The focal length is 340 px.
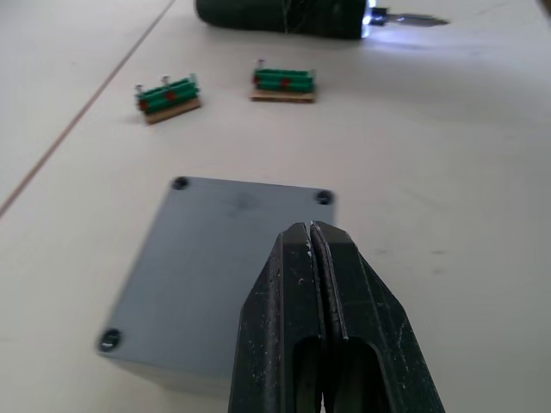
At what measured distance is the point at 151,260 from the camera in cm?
12.8

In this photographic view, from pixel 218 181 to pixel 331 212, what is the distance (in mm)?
53

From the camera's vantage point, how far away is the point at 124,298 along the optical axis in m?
0.120

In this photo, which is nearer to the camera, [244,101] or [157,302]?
[157,302]

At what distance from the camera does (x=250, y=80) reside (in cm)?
28.5

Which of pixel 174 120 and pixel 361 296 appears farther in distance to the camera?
pixel 174 120

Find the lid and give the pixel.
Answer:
[224,259]

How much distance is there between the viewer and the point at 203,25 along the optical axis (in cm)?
34.8

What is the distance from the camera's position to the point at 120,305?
0.119 m

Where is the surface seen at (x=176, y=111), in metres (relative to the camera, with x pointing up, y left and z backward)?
(0.072, 0.076, -0.259)

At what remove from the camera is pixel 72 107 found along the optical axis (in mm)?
274

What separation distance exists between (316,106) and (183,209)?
15.8cm

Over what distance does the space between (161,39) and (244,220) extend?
0.280m

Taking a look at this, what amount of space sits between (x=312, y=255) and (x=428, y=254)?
130 millimetres

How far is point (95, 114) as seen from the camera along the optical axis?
0.267 metres

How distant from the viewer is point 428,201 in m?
0.202

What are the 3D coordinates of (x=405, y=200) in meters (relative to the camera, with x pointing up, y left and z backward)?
(0.003, -0.077, -0.203)

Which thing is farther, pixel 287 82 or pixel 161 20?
pixel 161 20
